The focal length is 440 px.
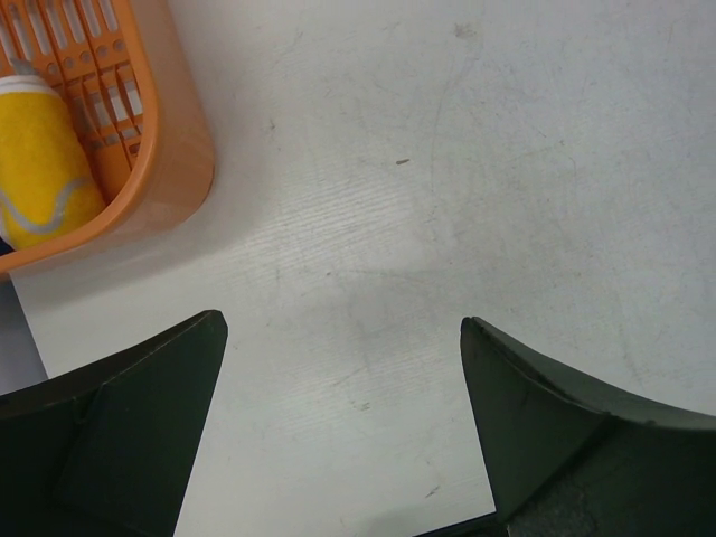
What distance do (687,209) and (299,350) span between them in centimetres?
38.3

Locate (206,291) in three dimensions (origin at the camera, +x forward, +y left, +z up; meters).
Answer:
(0.417, 0.142, -0.017)

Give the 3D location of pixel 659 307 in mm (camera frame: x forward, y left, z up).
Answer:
(407, -284, -31)

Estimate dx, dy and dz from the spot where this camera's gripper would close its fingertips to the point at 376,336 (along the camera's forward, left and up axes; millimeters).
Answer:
(266, -25, -42)

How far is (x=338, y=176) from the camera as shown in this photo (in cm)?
40.8

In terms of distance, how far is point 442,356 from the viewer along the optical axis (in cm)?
41.5

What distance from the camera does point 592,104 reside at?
1.305ft

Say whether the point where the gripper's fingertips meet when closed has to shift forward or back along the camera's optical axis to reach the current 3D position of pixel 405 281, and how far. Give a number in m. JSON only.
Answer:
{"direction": "forward", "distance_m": 0.262}

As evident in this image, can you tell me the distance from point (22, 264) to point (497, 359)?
0.867 ft

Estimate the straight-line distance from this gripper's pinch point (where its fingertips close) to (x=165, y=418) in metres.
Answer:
0.063

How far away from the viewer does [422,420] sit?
0.419 m

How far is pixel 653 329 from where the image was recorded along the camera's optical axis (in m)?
0.409

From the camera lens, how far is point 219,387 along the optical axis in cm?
42.2

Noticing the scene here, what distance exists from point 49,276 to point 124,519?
417mm

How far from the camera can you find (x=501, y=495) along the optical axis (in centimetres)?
10.8

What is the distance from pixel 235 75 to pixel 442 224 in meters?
0.236

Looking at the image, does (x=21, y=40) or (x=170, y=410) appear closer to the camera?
(x=170, y=410)

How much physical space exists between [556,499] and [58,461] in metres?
0.084

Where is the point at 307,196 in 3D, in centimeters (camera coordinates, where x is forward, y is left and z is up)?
(40.9, 4.5, 7.2)

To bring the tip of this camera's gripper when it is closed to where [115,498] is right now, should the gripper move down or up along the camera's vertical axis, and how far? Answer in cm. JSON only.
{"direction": "down", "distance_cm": 2.7}

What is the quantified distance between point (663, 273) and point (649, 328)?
53 millimetres

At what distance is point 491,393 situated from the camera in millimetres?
117

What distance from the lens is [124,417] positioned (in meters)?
0.088
